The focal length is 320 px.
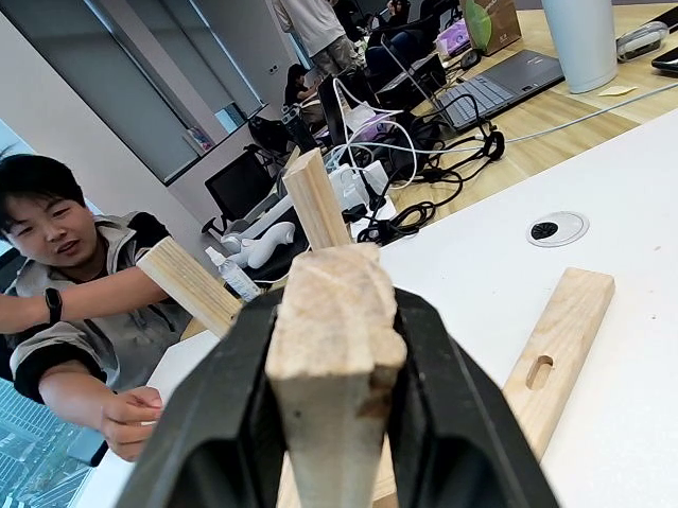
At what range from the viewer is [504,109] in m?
0.689

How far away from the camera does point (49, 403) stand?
20.15 inches

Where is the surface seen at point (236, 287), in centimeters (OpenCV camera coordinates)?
(-20.8, 6.9, 64.9)

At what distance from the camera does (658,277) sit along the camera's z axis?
10.16 inches

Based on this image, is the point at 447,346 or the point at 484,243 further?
the point at 484,243

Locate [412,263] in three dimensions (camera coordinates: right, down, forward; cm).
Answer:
(10.3, 1.4, 45.3)

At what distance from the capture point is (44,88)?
1.477 m

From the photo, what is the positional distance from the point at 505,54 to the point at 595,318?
3.343ft

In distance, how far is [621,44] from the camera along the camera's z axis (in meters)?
0.552

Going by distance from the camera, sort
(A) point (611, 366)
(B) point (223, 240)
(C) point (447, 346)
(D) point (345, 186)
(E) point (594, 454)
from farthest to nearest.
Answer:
(B) point (223, 240), (D) point (345, 186), (A) point (611, 366), (E) point (594, 454), (C) point (447, 346)

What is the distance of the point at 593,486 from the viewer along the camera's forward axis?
185 millimetres

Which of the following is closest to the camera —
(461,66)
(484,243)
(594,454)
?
(594,454)

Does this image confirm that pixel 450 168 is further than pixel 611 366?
Yes

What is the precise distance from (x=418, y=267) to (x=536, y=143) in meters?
0.300

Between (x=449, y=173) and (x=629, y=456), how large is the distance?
50.4 centimetres

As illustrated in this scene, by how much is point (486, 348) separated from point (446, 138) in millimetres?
580

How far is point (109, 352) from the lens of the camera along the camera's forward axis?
698mm

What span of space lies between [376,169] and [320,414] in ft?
1.897

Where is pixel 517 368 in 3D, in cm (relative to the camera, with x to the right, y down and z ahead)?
(13.7, 8.8, 24.5)

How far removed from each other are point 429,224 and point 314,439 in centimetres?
48.5

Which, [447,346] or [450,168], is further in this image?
[450,168]

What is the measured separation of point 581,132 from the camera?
483 millimetres

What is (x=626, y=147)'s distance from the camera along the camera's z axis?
0.394m
